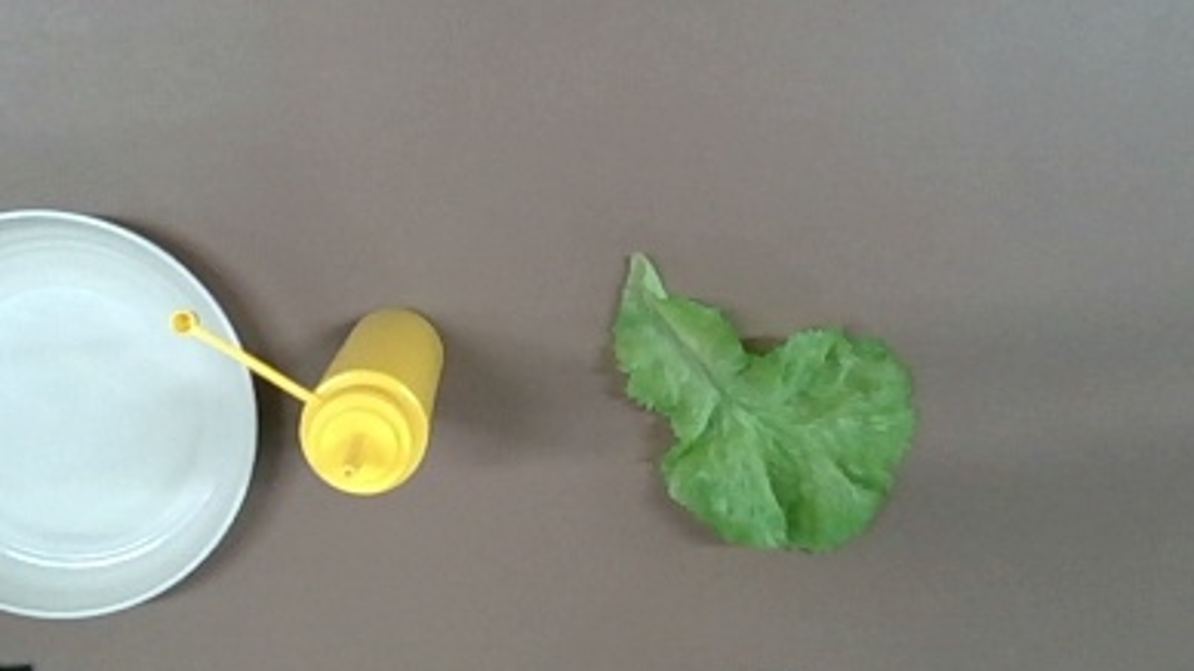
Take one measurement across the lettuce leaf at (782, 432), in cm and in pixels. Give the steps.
True size ≈ 13.9 cm
Edges: (625, 376), (894, 473)
Apparent size = √((894 - 625)² + (473 - 376)²) = 286 px
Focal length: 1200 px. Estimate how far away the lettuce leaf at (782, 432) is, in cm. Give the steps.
Distance from the camera = focal length · true size / apparent size = 1200 · 13.9 / 286 = 58.3 cm
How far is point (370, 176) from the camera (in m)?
0.57
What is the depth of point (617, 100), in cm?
56.0
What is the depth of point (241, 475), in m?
0.56
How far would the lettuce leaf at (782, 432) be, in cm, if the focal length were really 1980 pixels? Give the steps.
Distance from the camera = focal length · true size / apparent size = 1980 · 13.9 / 286 = 96.2 cm
